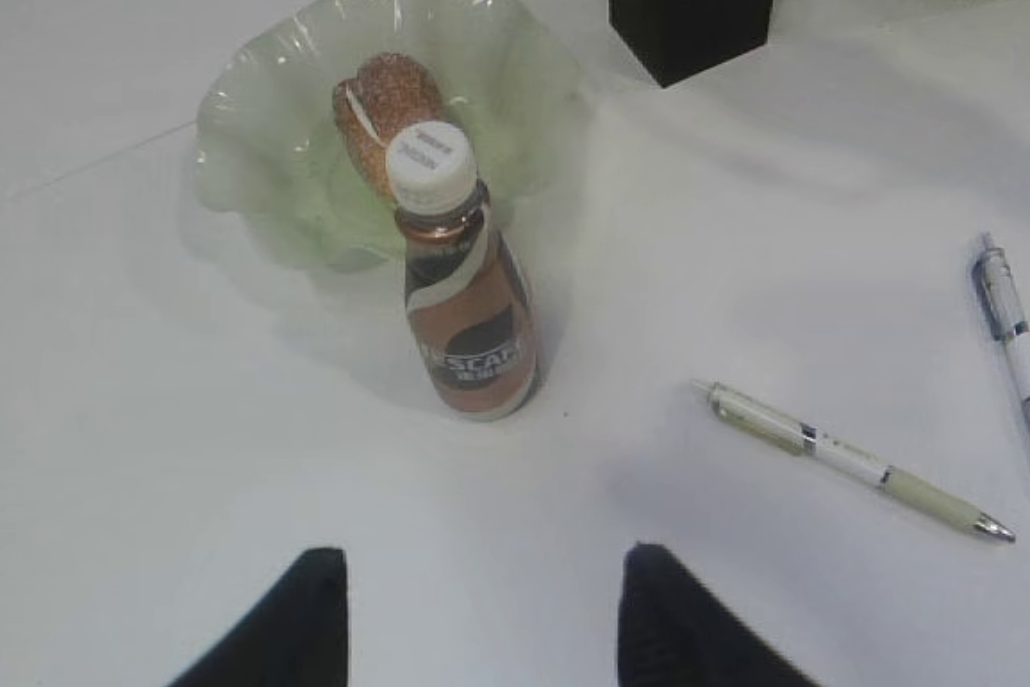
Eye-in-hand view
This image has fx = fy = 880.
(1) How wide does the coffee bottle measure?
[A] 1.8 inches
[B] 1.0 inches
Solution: A
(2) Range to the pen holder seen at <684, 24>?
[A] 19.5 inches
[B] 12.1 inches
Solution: A
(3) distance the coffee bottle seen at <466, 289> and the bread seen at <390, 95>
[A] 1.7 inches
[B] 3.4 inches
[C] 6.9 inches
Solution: C
